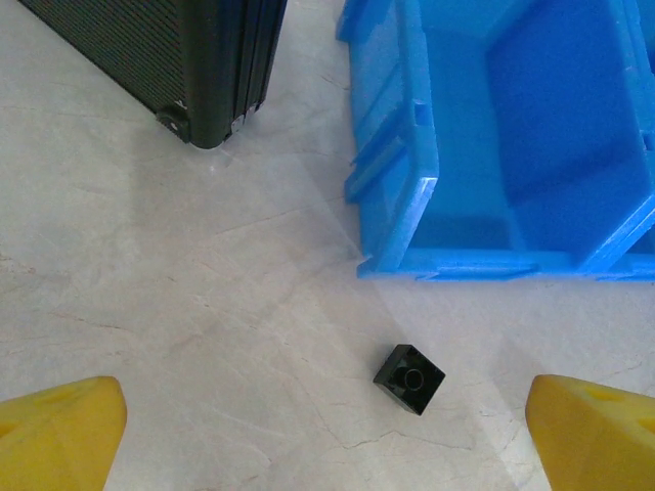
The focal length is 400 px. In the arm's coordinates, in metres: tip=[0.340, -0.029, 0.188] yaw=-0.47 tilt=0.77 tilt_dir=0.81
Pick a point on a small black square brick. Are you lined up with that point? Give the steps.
Small black square brick: pixel (407, 375)
Going straight down, the gripper lands at: (250, 375)
Error right in the picture ~ 0.095 m
Error up in the picture ~ -0.002 m
Picture right, in the arm's axes = (cos(yaw), sin(yaw)) = (cos(-0.47), sin(-0.47)) = (0.892, -0.453)
Picture up, in the arm's axes = (-sin(yaw), cos(yaw)) = (0.453, 0.892)
Move = error right * picture right + error up * picture up = 0.095 * (0.892, -0.453) + (-0.002) * (0.453, 0.892) = (0.084, -0.045) m
Goal = tip + move = (0.340, -0.029) + (0.084, -0.045) = (0.424, -0.074) m
Distance to move = sqrt(0.084**2 + (-0.045)**2) = 0.095 m
Lined up (within 0.02 m)? 0.095 >= 0.02, so no
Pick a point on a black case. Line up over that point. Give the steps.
Black case: pixel (194, 58)
Going straight down, the gripper lands at: (250, 375)
Error right in the picture ~ -0.041 m
Error up in the picture ~ 0.135 m
Picture right, in the arm's axes = (cos(yaw), sin(yaw)) = (cos(-0.47), sin(-0.47)) = (0.892, -0.453)
Picture up, in the arm's axes = (-sin(yaw), cos(yaw)) = (0.453, 0.892)
Move = error right * picture right + error up * picture up = -0.041 * (0.892, -0.453) + 0.135 * (0.453, 0.892) = (0.025, 0.139) m
Goal = tip + move = (0.340, -0.029) + (0.025, 0.139) = (0.365, 0.110) m
Distance to move = sqrt(0.025**2 + 0.139**2) = 0.141 m
Already lined up (within 0.02 m)? 0.141 >= 0.02, so no
